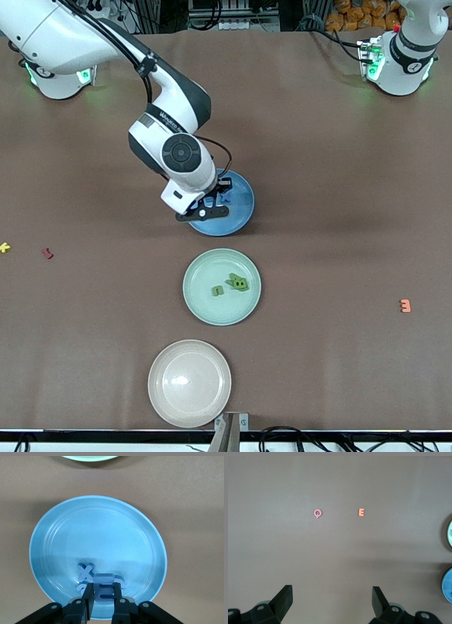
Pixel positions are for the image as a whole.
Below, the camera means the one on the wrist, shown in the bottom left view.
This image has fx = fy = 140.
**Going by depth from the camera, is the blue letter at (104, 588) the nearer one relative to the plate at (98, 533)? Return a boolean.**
true

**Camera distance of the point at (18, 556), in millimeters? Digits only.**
242

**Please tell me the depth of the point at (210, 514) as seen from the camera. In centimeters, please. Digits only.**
18.9

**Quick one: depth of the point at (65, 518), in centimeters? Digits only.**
19.8

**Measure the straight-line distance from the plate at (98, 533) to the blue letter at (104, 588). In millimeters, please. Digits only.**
86

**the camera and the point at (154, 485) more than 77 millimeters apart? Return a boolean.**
true

